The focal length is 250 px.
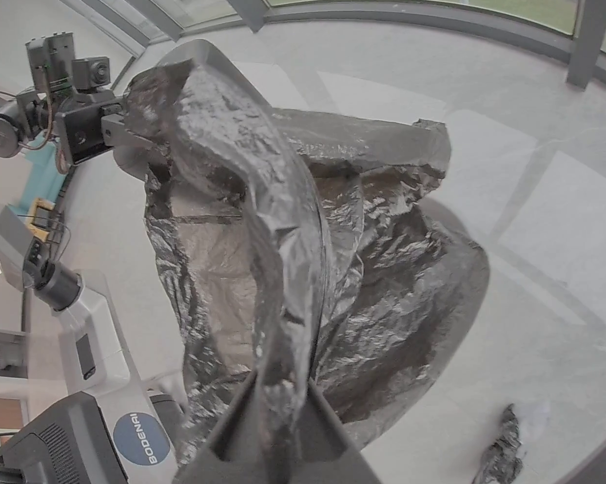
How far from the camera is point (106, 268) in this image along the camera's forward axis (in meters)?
1.224

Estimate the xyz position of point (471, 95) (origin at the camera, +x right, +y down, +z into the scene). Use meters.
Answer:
(0.472, -0.391, 0.561)

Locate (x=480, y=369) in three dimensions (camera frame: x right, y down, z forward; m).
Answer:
(0.362, 0.257, 0.425)

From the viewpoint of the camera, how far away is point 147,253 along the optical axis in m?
1.029

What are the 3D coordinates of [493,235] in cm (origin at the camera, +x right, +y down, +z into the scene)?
(41.2, -1.0, 48.0)

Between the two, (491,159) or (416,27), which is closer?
(491,159)

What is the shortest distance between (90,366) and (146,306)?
0.717m

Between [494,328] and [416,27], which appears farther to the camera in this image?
[416,27]

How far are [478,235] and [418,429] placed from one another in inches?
16.89

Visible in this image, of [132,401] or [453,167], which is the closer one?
[132,401]

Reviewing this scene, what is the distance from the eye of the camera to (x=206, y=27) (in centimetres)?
146.3

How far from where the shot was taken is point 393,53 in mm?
704

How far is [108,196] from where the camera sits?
4.875 ft

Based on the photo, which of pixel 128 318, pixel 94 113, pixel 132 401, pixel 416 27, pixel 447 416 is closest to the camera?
pixel 94 113

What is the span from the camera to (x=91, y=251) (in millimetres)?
1414

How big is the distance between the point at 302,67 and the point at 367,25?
0.319 meters

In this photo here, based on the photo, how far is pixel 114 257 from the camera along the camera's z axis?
3.940 ft

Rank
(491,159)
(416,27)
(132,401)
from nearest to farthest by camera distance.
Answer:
(132,401), (491,159), (416,27)

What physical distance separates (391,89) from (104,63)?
75.1cm

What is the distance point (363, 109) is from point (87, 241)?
6.604 ft

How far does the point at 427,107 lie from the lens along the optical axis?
2.011ft

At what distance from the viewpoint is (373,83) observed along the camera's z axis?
2.333ft

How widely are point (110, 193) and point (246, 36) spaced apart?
4.614 ft
